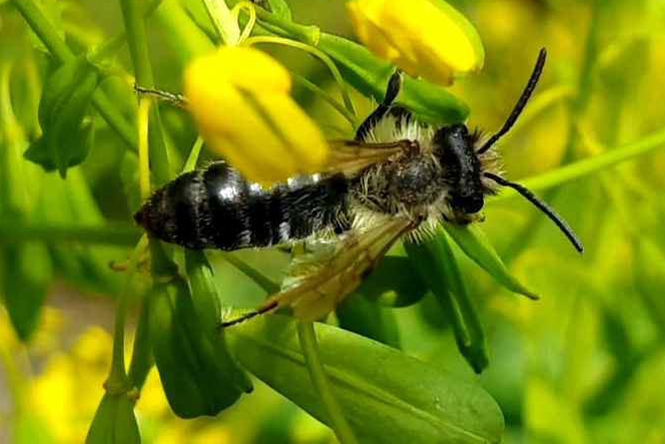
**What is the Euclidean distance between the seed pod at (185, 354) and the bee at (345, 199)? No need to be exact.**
9 mm.

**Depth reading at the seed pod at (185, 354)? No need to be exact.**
44 mm.

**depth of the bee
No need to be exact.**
51 mm.

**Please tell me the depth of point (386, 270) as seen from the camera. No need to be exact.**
50 mm.

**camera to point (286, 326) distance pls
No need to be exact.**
46 mm.

